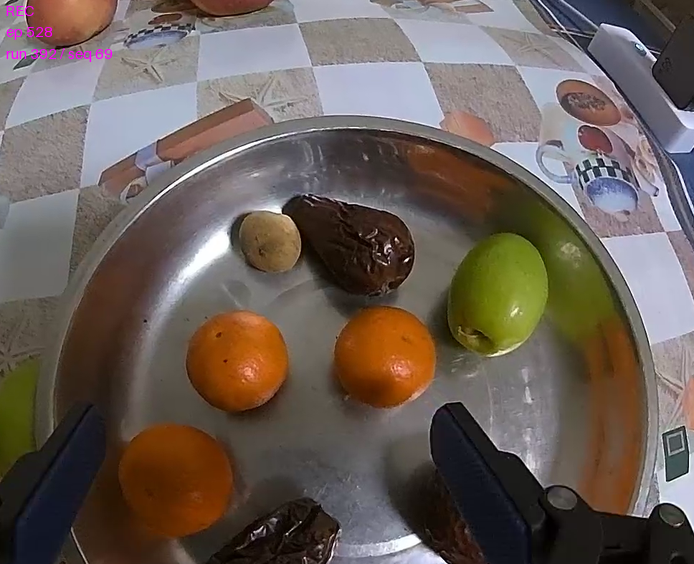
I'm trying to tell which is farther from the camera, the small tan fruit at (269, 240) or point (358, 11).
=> point (358, 11)
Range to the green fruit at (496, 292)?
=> 14.8 cm
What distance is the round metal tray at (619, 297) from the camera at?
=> 15.5 cm
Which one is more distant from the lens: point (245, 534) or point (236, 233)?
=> point (236, 233)
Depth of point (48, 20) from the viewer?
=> 21.2 cm
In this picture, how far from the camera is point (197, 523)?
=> 11.6 cm
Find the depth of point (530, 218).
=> 17.7 cm
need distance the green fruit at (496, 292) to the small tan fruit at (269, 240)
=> 8.7 cm
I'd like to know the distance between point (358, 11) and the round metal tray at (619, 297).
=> 24.4 cm
